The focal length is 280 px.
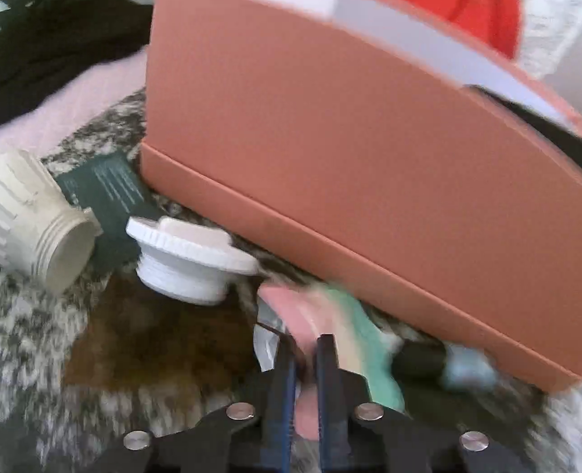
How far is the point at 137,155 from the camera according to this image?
0.558 ft

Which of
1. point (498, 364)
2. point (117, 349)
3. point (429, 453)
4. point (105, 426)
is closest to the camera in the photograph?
point (429, 453)

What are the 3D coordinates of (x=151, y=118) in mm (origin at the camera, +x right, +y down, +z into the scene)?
(-76, -64, 129)

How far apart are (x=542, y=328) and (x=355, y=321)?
0.109 m

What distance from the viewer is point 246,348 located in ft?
0.388

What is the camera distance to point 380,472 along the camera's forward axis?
4.8 cm

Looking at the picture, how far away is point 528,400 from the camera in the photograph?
12.6 cm

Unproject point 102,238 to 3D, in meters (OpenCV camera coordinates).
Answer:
(-0.102, 0.000, 0.127)

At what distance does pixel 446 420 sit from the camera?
112mm

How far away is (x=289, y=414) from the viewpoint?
0.069 m

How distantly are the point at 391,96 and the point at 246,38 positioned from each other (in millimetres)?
56

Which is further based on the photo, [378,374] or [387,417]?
[378,374]

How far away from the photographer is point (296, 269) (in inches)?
5.92

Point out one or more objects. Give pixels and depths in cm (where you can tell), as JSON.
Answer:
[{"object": "pink box", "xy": [378, 167]}, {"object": "dark green card", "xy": [112, 203], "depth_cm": 13.9}, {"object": "flat pink-and-green packet", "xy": [332, 325]}, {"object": "white threaded cap", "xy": [188, 262], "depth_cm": 10.0}, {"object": "beige ribbed cap", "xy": [30, 226]}]

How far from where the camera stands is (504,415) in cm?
11.7

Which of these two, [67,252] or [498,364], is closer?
[67,252]

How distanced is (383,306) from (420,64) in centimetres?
11.7

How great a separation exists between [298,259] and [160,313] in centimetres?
7.5
